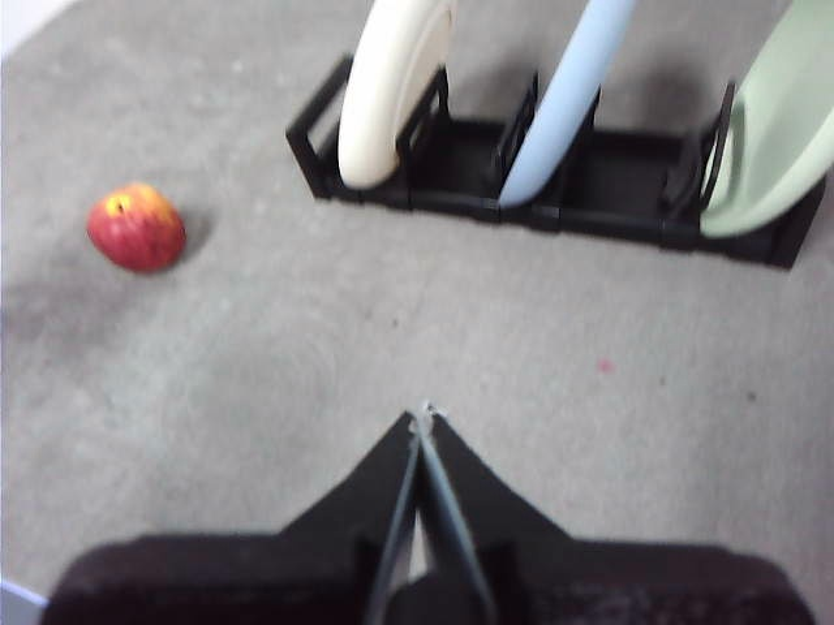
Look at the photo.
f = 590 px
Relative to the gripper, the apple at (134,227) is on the left.
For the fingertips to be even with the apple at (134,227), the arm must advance 37.2 cm.
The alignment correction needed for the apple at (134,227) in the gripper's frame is 24.4 cm left and 4.1 cm down.
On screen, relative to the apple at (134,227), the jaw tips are lower.
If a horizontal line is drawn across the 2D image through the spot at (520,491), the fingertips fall above it.
